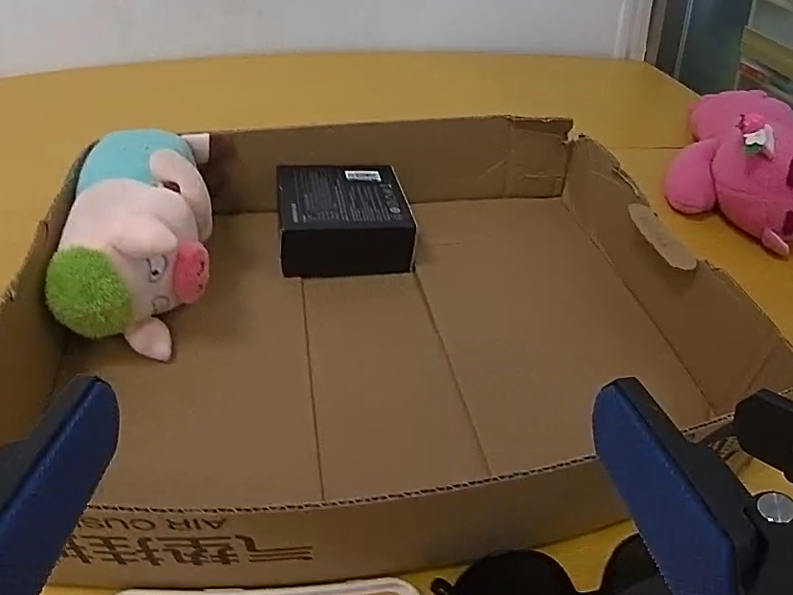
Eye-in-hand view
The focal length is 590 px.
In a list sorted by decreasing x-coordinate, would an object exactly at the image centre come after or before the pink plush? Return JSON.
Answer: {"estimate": "after"}
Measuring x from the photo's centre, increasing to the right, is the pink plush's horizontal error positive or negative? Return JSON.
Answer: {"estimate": "positive"}
